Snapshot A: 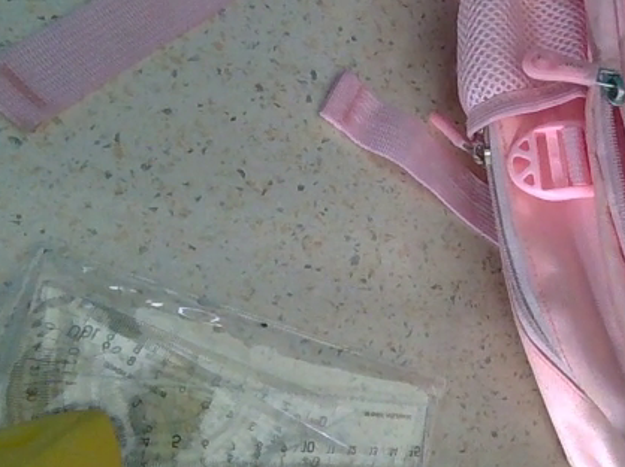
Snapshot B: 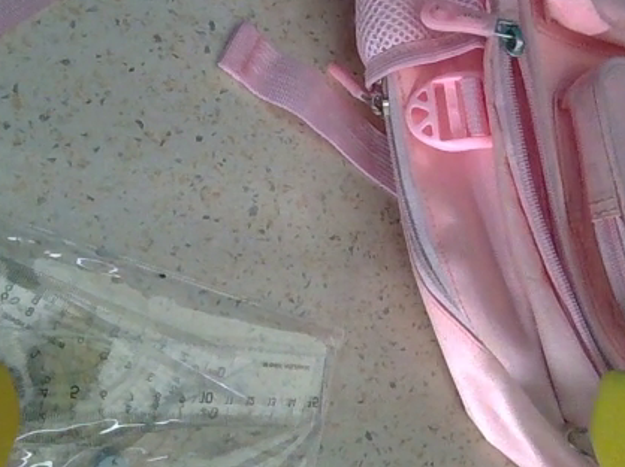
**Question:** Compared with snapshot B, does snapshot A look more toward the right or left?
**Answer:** Left.

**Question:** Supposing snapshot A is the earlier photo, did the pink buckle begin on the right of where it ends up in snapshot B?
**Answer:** Yes.

